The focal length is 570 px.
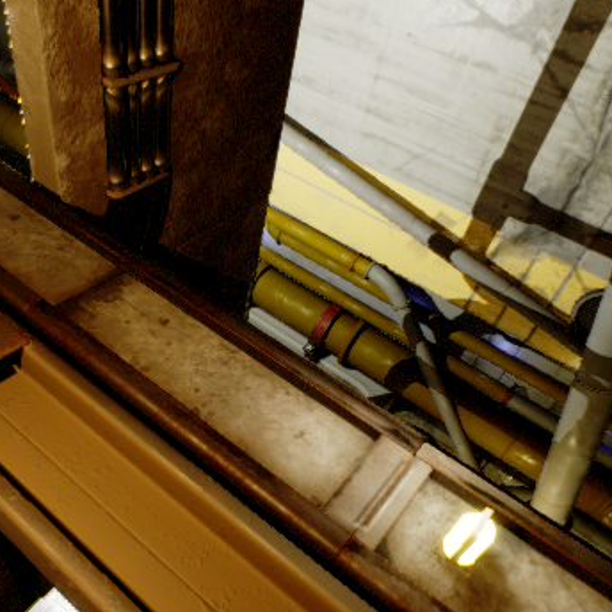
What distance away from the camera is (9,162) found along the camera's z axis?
13.7 m

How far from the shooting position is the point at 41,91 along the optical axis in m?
2.60

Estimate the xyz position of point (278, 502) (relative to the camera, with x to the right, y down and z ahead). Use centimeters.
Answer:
(-9, 63, 174)

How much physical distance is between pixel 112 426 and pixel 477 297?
7.35 metres

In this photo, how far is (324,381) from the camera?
7.15 ft

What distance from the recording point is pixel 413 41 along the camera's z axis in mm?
7512

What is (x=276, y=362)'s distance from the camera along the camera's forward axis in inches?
87.1

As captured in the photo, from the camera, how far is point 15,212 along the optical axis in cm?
270

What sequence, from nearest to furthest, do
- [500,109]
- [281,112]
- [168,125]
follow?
[168,125] → [281,112] → [500,109]

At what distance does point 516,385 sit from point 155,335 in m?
7.88

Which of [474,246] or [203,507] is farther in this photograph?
[474,246]

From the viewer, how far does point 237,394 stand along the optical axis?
6.96ft

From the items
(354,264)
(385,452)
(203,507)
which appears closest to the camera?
(203,507)

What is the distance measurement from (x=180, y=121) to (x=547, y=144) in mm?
5152

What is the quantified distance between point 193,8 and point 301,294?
296 inches

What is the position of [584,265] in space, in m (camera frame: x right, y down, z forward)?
(3.36, -0.43, 7.50)

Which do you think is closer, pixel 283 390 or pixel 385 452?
pixel 385 452

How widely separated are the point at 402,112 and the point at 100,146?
5.71 metres

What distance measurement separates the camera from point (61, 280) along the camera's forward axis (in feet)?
7.89

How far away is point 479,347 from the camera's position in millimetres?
8902

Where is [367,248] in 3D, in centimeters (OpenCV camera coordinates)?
(90, -84, 920)

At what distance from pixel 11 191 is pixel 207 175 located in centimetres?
140
